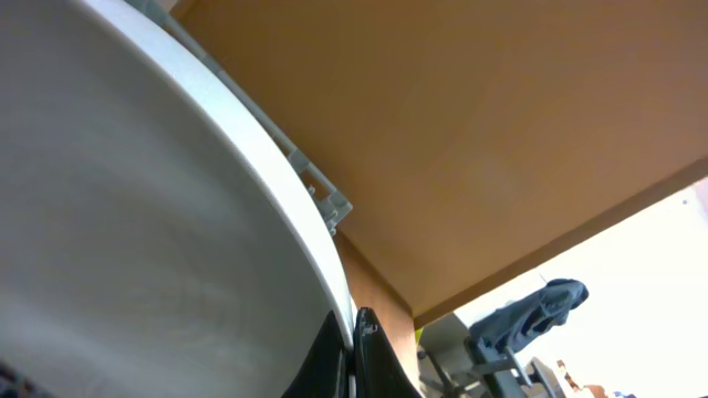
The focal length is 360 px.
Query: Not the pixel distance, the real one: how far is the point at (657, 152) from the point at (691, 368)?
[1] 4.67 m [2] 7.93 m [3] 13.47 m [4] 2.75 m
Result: 4
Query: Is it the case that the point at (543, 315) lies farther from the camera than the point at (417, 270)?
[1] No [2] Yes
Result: 2
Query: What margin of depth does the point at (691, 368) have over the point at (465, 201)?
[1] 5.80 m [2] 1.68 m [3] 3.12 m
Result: 2
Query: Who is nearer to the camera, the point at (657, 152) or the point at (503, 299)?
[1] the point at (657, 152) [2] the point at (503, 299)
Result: 1
